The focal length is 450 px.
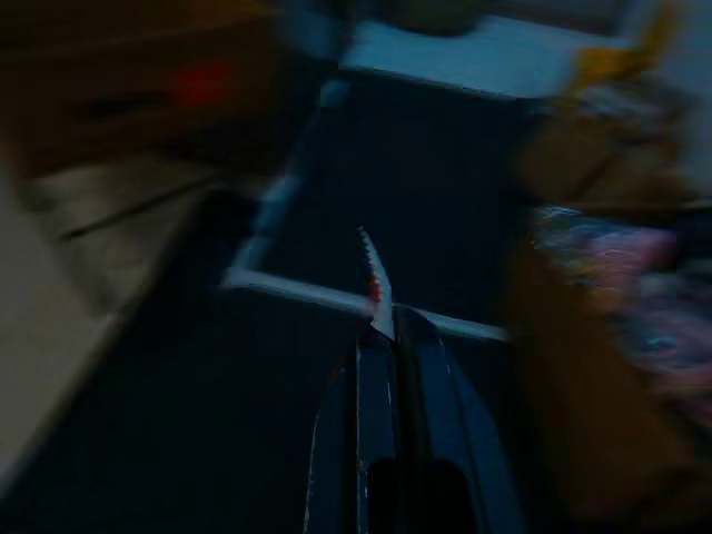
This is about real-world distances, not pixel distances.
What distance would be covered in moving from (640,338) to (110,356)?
0.943 meters

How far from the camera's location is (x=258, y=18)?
0.787 meters

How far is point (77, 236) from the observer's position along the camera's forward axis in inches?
35.66

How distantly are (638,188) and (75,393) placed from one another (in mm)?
1253

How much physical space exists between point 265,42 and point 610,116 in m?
0.865

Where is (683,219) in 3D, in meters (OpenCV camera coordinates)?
(0.630, -0.080, 0.875)

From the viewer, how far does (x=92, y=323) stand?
0.951m

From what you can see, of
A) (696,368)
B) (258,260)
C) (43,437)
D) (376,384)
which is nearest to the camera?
(376,384)

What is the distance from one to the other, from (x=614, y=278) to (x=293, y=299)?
63.3 centimetres

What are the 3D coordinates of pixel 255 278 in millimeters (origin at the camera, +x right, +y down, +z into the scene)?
(-237, 41, 1056)

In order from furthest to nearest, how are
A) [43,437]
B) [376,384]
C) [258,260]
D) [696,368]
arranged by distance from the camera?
[258,260]
[43,437]
[696,368]
[376,384]

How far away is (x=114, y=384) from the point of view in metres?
0.863

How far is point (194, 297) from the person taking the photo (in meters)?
1.009

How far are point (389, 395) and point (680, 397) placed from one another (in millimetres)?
692

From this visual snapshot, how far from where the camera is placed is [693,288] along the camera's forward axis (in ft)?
2.477

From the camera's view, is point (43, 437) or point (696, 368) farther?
point (43, 437)

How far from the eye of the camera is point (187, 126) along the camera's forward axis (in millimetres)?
806

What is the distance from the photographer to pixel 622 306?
0.697m

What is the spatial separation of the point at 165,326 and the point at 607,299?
0.834 m

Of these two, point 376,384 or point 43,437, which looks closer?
point 376,384

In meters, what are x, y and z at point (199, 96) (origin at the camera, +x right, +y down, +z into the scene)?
(-0.275, -0.288, 0.790)

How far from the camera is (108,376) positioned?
0.872 metres
